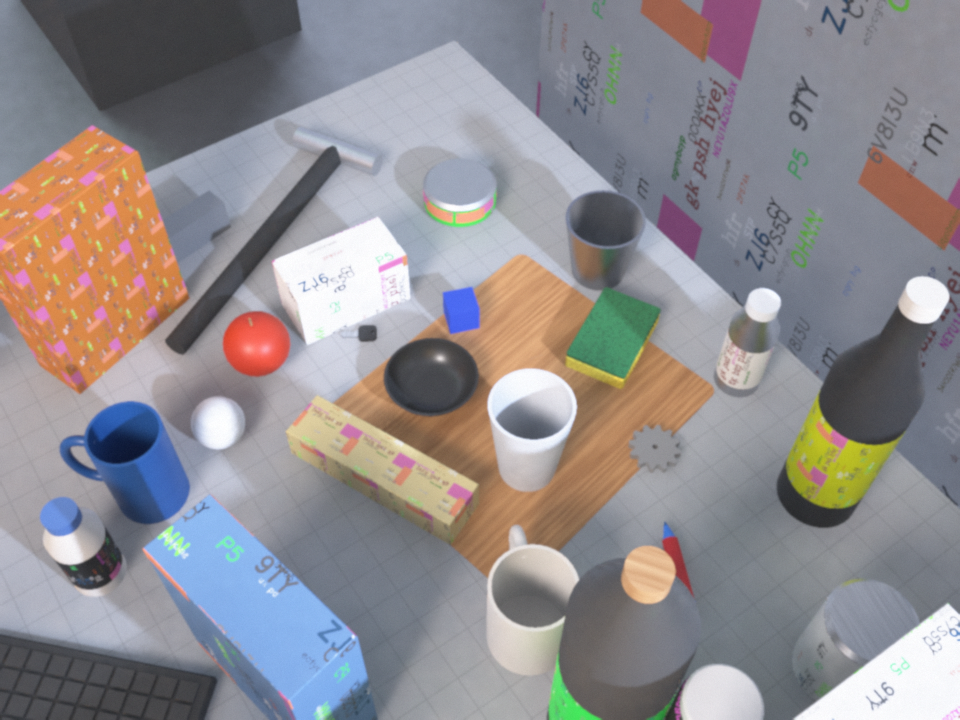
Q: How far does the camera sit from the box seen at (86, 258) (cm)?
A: The box seen at (86, 258) appears at a camera distance of 96.8 centimeters.
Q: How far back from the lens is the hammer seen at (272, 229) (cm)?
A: By my estimate, the hammer seen at (272, 229) is 116.0 centimeters from the camera.
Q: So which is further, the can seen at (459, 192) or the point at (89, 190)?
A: Comparing how far the can seen at (459, 192) and the point at (89, 190) are from the camera, the farther is the can seen at (459, 192).
